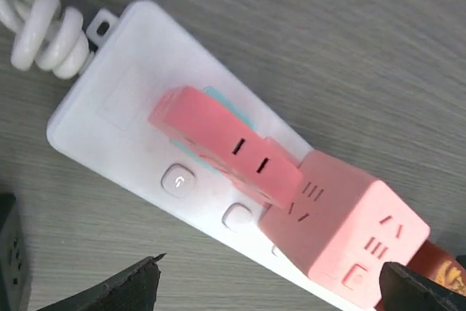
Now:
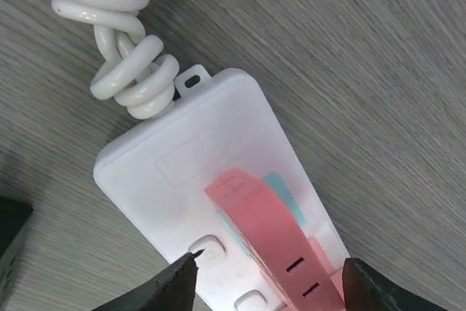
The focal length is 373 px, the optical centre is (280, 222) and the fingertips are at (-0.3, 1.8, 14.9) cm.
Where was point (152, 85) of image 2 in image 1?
[62, 39]
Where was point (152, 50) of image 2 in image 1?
[50, 6]
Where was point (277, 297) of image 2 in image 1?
[258, 202]
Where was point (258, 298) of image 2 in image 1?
[241, 209]
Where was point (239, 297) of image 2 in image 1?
[223, 213]
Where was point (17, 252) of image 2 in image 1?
[17, 236]
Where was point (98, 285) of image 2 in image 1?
[102, 248]
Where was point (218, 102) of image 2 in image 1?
[130, 36]
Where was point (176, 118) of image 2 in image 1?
[98, 64]
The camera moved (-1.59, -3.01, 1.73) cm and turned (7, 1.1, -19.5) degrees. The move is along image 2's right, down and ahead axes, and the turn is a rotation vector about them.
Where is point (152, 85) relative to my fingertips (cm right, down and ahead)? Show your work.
In image 1: (62, 39)
Lens distortion: small
With the camera's turn undone = (62, 39) rotated by (-7, -1.1, 19.5) degrees = (129, 32)
Shift in y = 32 - 85 = -53 px
Pixels from centre = 32 - 222 = -190 px
Depth = (focal length × move down - pixels from centre × move ahead) / shift = (373 × (-3.01) - (-190) × 1.73) / (-53) = (-1122.73 - (-328.7)) / (-53) = -794.03 / (-53) = 15.0 cm
Right of the camera = (x - centre x) × depth / focal length = (152 - 280) × 15.0 / 373 = -5.1 cm
Down from the camera = (y - centre y) × depth / focal length = (85 - 222) × 15.0 / 373 = -5.5 cm
From the fingertips = (right, down, depth) - fingertips = (-5.1, -5.5, 15.0) - (-0.3, 1.8, 14.9) = (-4.8, -7.3, 0.1) cm
If I closed now, would that point be between the fingertips? no
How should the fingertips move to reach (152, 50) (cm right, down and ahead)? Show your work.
In image 1: (50, 6)
Lens distortion: small
With the camera's turn undone = (50, 6) rotated by (-7, -1.1, 19.5) degrees = (130, 1)
Shift in y = 1 - 50 = -49 px
Pixels from centre = 1 - 222 = -221 px
Depth = (focal length × move down - pixels from centre × move ahead) / shift = (373 × (-3.01) - (-221) × 1.73) / (-49) = (-1122.73 - (-382.33)) / (-49) = -740.4 / (-49) = 15.1 cm
Right of the camera = (x - centre x) × depth / focal length = (152 - 280) × 15.1 / 373 = -5.2 cm
Down from the camera = (y - centre y) × depth / focal length = (50 - 222) × 15.1 / 373 = -7.0 cm
From the fingertips = (right, down, depth) - fingertips = (-5.2, -7.0, 15.1) - (-0.3, 1.8, 14.9) = (-4.9, -8.8, 0.2) cm
If I closed now, would that point be between the fingertips? no
